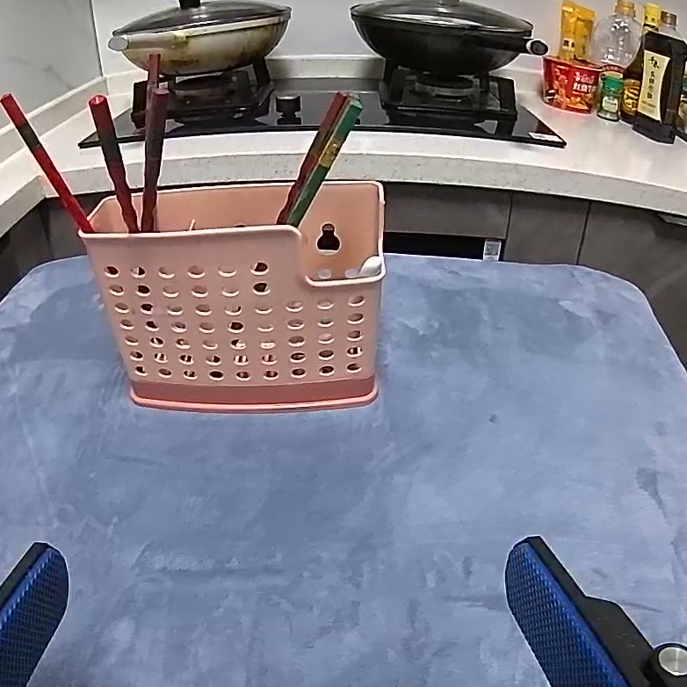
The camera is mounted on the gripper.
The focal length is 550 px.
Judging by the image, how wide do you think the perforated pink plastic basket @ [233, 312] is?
18.0 centimeters
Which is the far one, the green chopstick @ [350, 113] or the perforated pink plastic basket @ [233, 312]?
the perforated pink plastic basket
